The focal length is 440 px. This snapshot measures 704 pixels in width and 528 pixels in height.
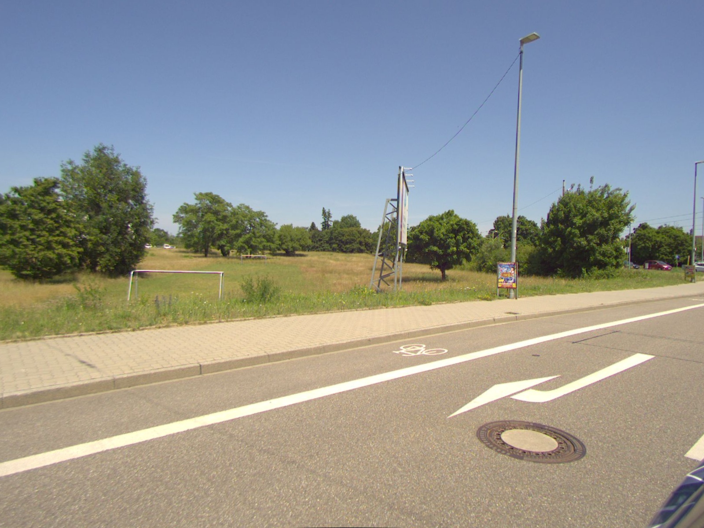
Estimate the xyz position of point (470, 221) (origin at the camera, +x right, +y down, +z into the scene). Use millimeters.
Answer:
(11574, -3927, 42533)

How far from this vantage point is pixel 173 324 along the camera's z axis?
7.86 m

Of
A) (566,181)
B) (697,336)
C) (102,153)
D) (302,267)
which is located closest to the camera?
(697,336)

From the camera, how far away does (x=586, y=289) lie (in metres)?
19.9

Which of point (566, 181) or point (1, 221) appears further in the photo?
point (566, 181)

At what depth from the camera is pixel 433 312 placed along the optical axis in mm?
10650

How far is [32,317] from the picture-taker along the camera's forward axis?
7.60m

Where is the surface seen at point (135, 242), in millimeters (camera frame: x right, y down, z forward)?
(-22707, -2200, 45809)

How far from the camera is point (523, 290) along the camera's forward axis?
55.7 feet

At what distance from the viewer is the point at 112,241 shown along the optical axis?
1722 inches

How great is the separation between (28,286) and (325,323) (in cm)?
3244

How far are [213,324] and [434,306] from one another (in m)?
6.21

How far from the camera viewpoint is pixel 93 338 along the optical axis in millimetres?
6698

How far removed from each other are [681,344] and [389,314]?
5.53 meters

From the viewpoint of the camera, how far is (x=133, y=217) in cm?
4570

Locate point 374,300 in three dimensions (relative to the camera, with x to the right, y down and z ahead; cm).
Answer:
(60, 96, 1192)

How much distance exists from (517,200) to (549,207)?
1729 inches

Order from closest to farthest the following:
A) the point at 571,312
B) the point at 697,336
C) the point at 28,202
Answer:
the point at 697,336
the point at 571,312
the point at 28,202

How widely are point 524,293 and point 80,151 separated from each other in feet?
152

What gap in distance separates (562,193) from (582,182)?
12.7ft

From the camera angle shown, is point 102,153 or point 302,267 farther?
point 302,267

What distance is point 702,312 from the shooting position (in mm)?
13591
